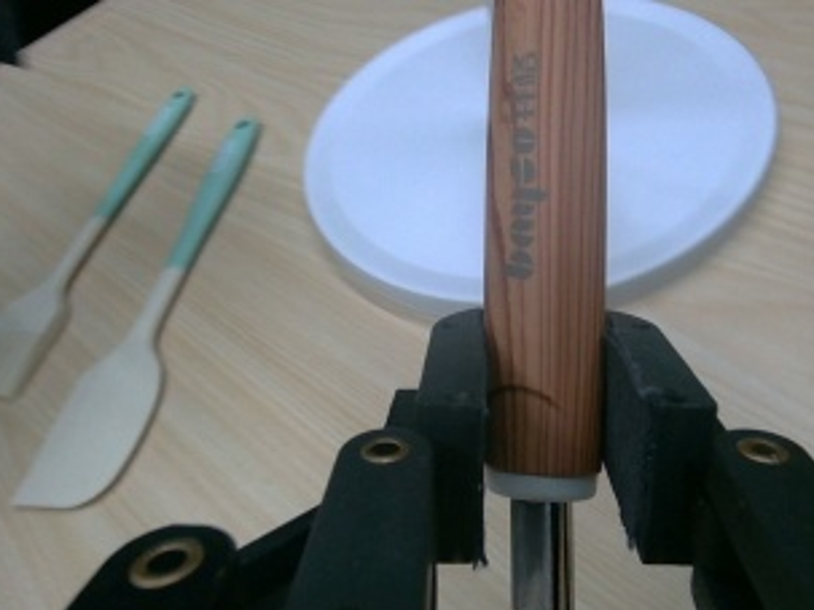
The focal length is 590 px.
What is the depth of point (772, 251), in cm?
21.3
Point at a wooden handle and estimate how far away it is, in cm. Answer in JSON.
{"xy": [544, 259], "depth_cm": 8.3}
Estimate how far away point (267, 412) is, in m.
0.213
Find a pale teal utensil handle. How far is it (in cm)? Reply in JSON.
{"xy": [232, 157], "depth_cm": 29.3}
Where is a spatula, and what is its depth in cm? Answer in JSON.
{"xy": [106, 415], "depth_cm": 22.3}
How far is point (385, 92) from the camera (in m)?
0.295
